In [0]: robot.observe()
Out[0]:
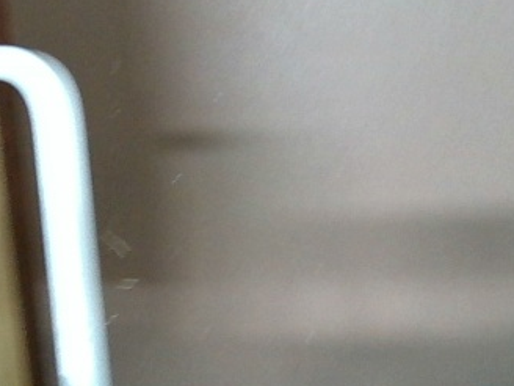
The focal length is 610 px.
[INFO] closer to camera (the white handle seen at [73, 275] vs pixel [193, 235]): white handle seen at [73, 275]
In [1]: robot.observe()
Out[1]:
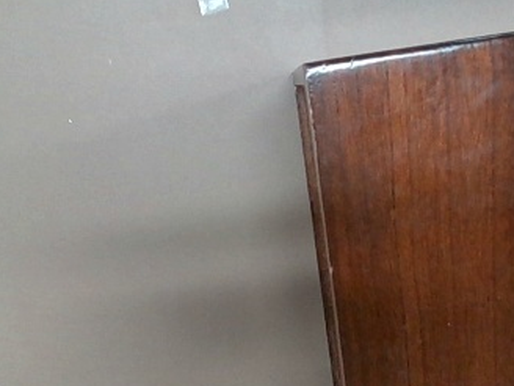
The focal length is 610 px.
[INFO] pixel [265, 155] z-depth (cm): 54.1
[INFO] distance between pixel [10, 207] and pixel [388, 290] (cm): 37.0
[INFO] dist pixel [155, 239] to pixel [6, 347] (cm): 18.4
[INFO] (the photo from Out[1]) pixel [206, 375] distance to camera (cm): 57.5
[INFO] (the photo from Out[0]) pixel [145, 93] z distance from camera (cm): 30.8
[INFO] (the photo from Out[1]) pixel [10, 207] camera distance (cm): 55.2
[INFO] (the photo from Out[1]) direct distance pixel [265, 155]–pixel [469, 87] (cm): 24.4
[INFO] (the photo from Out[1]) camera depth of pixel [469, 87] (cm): 32.1
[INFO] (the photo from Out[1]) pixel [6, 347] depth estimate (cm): 57.3
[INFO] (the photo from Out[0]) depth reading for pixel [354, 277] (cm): 30.5
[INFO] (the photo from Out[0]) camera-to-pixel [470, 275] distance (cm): 29.5
